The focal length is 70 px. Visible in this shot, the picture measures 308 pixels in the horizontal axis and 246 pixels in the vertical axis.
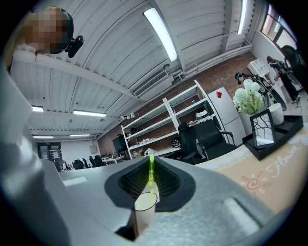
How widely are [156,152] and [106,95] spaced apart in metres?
2.517

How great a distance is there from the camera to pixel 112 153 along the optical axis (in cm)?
405.2

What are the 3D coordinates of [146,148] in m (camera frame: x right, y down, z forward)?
(-0.214, 1.091, 2.831)

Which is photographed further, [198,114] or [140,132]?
[140,132]

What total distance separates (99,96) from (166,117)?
240.5 centimetres

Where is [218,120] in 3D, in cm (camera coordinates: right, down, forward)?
(147.9, -2.1, 129.1)

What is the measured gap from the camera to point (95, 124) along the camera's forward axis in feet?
11.488

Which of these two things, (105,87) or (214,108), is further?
(105,87)

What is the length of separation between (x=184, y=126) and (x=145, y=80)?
6.250 feet

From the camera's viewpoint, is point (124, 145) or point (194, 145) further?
point (124, 145)

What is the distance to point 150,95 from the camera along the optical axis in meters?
2.590

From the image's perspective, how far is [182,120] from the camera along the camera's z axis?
2246 mm

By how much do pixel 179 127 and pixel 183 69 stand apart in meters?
1.926

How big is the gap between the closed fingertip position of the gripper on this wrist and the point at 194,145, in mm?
1305

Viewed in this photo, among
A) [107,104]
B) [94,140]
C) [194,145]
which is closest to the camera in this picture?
[194,145]

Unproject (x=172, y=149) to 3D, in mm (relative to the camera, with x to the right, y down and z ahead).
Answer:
(546, 756, 1856)

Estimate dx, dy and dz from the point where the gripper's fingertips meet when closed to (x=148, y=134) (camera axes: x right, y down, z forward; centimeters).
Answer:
(-14.7, 48.6, 275.7)

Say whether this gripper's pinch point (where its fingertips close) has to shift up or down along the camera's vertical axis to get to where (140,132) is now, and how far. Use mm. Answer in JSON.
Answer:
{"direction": "down", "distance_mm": 310}

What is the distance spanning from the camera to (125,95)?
8.230 feet

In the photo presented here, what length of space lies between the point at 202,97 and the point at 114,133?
14.996 feet

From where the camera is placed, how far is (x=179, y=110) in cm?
236.6

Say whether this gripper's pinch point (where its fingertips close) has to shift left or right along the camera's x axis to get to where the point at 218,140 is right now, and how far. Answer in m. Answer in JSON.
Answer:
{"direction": "right", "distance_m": 1.263}

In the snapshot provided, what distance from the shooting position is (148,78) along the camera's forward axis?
7.193 feet

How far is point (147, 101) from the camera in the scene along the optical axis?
113.01 inches

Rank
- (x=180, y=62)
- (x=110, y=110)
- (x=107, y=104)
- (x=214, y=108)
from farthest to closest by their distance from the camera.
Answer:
(x=110, y=110)
(x=107, y=104)
(x=180, y=62)
(x=214, y=108)

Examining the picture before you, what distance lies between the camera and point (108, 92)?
2.051 meters

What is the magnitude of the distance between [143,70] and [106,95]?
4.750 ft
